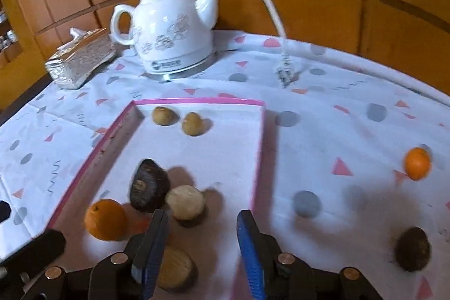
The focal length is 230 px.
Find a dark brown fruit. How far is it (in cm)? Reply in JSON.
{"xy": [151, 184], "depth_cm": 19.8}
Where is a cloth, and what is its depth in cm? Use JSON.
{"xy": [338, 197], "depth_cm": 18.9}
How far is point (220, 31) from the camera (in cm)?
44.0
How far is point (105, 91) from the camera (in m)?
0.420
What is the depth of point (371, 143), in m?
0.223
